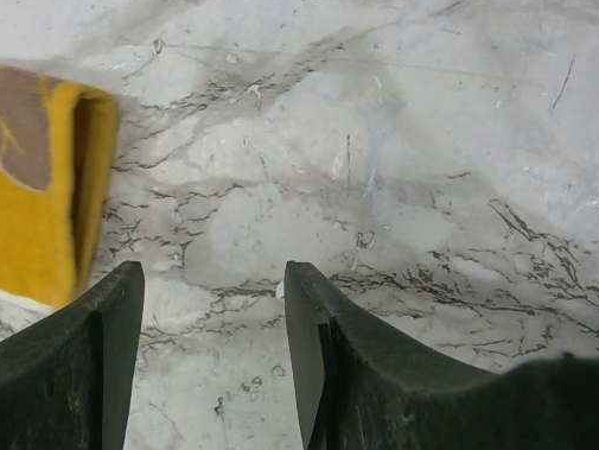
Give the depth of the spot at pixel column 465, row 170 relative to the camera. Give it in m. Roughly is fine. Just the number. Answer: 0.21
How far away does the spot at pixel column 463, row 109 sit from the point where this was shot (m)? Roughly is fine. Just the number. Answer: 0.21
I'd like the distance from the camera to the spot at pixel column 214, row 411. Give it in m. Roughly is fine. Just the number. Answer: 0.24
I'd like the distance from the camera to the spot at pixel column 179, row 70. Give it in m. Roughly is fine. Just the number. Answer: 0.24
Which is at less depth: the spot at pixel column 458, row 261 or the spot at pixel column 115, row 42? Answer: spot at pixel column 458, row 261
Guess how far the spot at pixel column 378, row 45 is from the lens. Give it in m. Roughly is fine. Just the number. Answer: 0.22
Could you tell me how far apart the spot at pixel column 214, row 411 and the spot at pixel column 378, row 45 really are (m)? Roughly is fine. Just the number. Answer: 0.18
